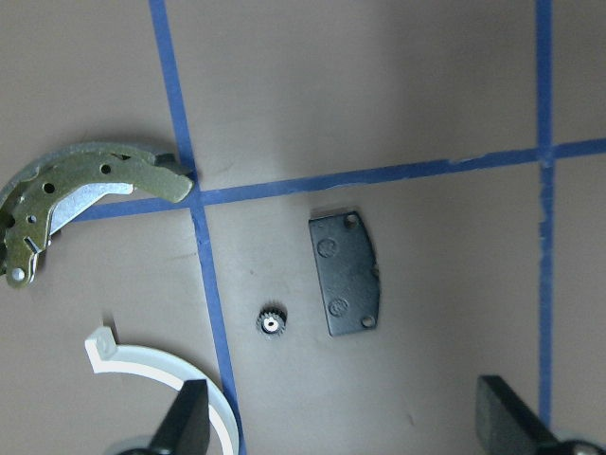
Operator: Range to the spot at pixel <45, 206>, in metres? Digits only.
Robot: 0.310
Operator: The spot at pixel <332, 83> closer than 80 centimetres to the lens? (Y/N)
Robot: Y
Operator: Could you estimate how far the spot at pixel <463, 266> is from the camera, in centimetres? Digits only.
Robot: 34.4
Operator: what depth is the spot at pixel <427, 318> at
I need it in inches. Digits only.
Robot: 14.0
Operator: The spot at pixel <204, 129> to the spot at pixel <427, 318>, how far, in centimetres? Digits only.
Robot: 23.0
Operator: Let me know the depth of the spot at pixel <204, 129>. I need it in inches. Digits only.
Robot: 12.8
